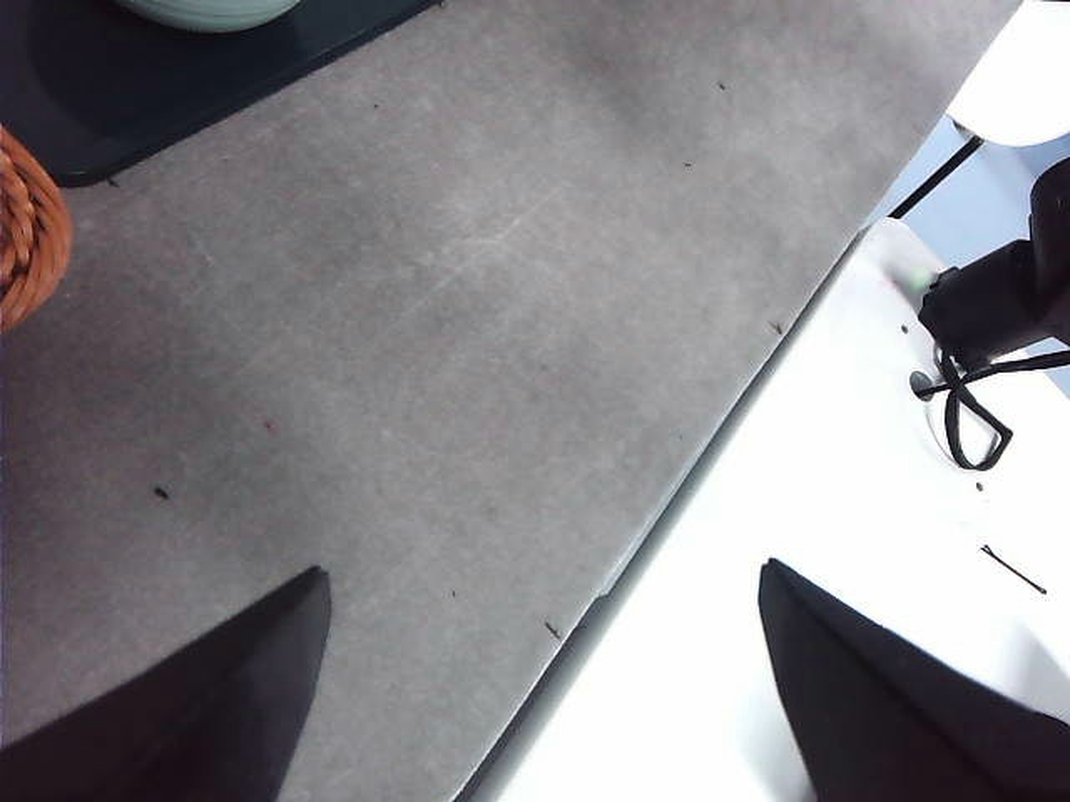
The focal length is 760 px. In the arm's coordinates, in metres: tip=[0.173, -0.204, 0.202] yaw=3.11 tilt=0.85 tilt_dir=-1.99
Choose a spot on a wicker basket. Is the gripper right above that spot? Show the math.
Wicker basket: pixel (35, 218)
Spot straight below the gripper: (355, 668)
Error right in the picture ≈ -0.115 m
Error up in the picture ≈ 0.114 m
Picture right, in the arm's axes = (cos(yaw), sin(yaw)) = (cos(3.11), sin(3.11)) = (-1.000, 0.032)
Picture up, in the arm's axes = (-sin(yaw), cos(yaw)) = (-0.032, -1.000)
Move = error right × picture right + error up × picture up = -0.115 × (-1.000, 0.032) + 0.114 × (-0.032, -1.000) = (0.111, -0.118) m
Goal = tip + move = (0.173, -0.204) + (0.111, -0.118) = (0.284, -0.322) m
Length of the move = √(0.111² + (-0.118)²) = 0.162 m
Lined up (within 0.02 m)? 0.162 ≥ 0.02, so no
